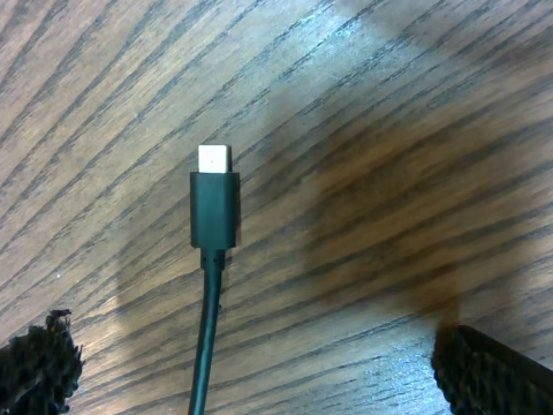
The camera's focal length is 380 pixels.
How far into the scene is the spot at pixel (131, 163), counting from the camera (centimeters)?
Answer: approx. 10.8 centimeters
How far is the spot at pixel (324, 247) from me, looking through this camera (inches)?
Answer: approx. 4.0 inches
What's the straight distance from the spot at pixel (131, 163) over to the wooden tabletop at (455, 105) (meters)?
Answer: approx. 0.087 meters
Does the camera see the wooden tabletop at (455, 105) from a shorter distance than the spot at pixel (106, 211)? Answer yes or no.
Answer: yes
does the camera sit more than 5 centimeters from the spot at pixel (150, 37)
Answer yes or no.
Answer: yes
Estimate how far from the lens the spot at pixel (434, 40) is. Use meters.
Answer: approx. 0.086 meters
